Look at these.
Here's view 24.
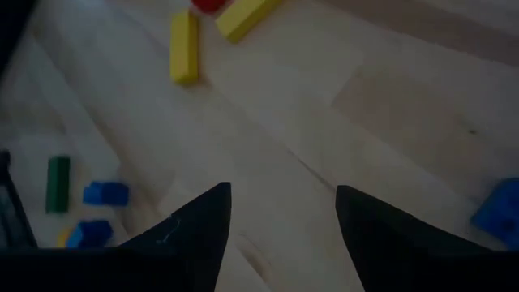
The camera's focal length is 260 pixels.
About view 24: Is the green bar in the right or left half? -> Left
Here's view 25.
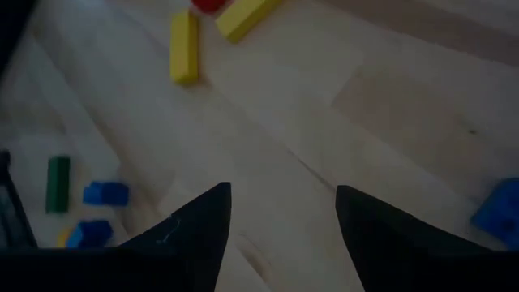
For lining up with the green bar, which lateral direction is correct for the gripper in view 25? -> Left
